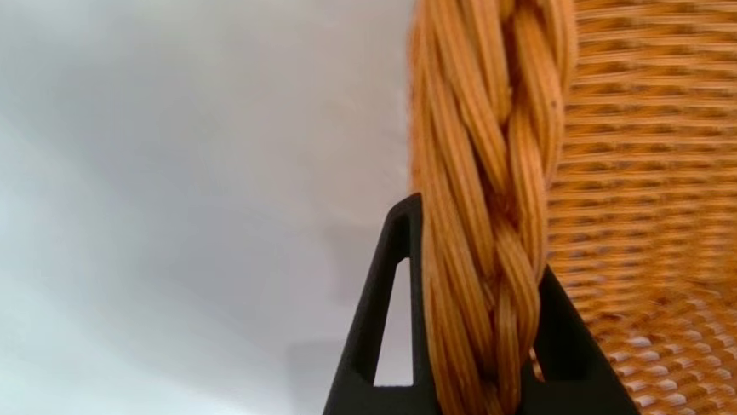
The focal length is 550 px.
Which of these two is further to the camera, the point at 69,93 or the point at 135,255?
the point at 135,255

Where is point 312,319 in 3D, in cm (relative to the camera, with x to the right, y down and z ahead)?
(-1.9, 3.8, 18.7)

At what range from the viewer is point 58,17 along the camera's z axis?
13.5 centimetres

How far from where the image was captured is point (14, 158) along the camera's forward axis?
0.470 ft

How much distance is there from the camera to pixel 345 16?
15.3cm

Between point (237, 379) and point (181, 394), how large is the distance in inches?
0.72

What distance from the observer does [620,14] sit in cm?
14.9

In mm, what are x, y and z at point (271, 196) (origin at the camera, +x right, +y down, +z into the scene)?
(-28, -3, 166)

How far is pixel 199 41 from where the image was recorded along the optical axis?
5.70 inches

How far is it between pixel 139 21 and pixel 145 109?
0.84 inches

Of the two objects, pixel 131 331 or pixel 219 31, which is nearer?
pixel 219 31

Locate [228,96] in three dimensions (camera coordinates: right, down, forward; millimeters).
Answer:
(-37, -29, 152)

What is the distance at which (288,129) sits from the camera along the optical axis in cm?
16.0

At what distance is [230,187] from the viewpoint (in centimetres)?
16.2

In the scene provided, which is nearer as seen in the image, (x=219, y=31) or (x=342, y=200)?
(x=219, y=31)

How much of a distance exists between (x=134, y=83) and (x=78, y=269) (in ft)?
0.180

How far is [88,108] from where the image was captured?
14.3cm

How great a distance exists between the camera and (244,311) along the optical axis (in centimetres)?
17.9

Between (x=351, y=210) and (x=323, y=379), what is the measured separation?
0.220 ft

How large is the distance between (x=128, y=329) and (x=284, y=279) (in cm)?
4.8

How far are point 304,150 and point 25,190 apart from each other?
0.072 m
